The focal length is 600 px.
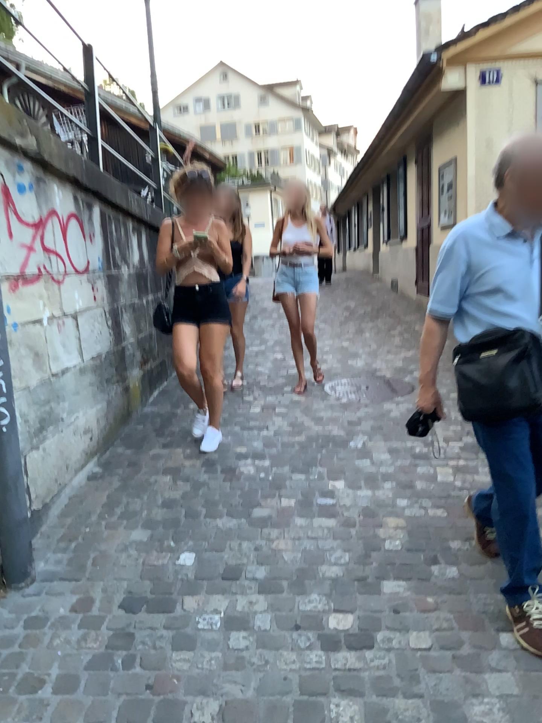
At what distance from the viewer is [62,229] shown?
3125 mm

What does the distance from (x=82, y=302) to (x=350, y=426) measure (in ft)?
6.28

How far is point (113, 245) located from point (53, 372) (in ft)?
4.66

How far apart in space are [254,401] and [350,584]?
254 cm

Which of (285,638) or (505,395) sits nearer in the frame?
(505,395)

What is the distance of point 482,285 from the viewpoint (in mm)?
1956

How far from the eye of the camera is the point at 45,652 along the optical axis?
194 centimetres

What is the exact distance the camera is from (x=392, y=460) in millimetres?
3467

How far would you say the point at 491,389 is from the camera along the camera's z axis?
1850mm

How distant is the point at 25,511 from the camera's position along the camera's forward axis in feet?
7.58

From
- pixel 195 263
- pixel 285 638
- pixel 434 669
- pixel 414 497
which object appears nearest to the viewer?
pixel 434 669

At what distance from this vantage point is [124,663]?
1878mm

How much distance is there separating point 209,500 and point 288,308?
221cm

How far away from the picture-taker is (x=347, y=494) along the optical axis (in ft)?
10.0

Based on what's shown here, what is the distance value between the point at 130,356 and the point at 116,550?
6.71 feet

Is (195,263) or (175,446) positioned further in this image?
(175,446)

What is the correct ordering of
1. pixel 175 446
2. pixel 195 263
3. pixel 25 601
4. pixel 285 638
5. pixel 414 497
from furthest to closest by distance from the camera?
1. pixel 175 446
2. pixel 195 263
3. pixel 414 497
4. pixel 25 601
5. pixel 285 638

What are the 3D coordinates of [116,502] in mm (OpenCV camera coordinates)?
(-776, 751, 3031)

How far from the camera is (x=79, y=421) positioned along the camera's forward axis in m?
3.25

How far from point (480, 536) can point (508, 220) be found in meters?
1.23

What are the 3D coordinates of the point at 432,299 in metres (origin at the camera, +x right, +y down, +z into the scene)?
(0.56, -0.19, 2.07)

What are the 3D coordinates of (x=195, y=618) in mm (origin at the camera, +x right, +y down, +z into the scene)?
(-260, 919, 2088)

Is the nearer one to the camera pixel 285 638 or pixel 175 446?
pixel 285 638
